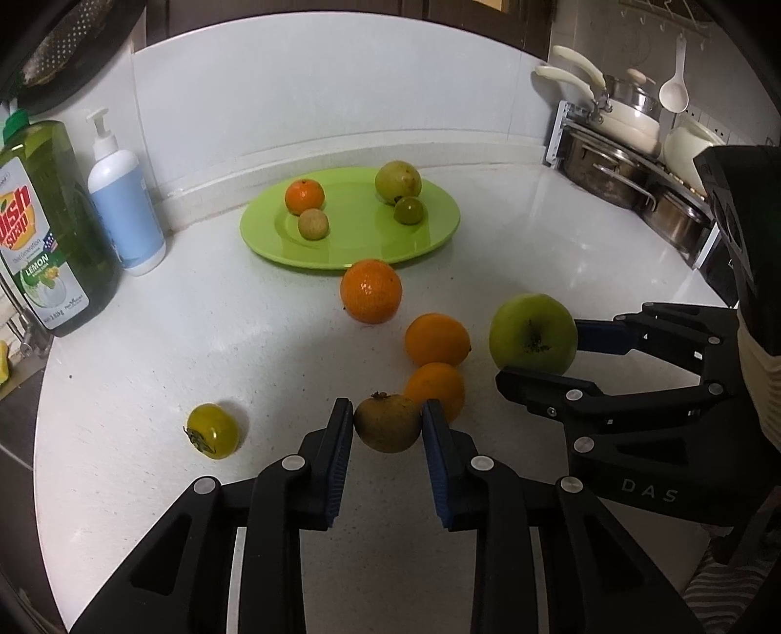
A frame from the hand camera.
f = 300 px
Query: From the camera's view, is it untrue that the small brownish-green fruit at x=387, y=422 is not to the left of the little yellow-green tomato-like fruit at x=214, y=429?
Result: No.
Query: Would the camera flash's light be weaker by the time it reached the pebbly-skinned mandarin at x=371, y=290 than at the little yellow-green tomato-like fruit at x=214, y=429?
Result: Yes.
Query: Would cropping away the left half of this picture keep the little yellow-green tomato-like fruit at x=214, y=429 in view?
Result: No.
